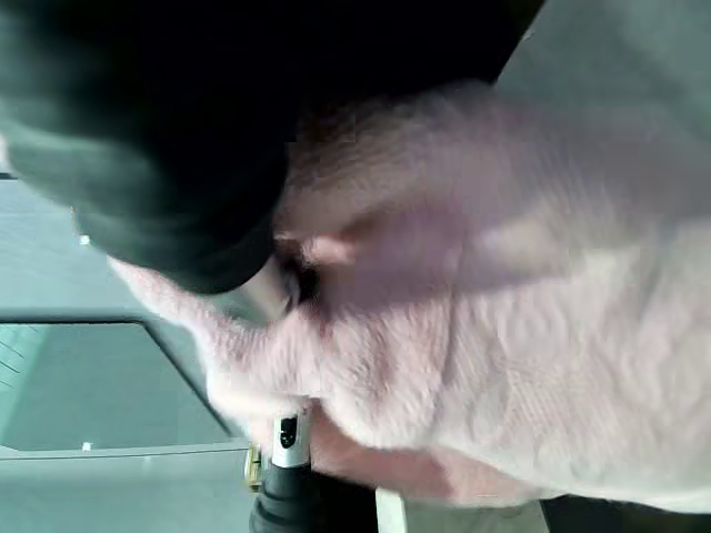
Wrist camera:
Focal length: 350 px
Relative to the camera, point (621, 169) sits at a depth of 12.0 cm.
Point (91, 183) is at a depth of 6.4 cm.
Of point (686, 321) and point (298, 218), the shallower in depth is point (298, 218).
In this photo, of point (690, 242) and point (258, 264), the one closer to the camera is point (258, 264).
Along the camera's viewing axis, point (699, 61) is 10.4 cm out.
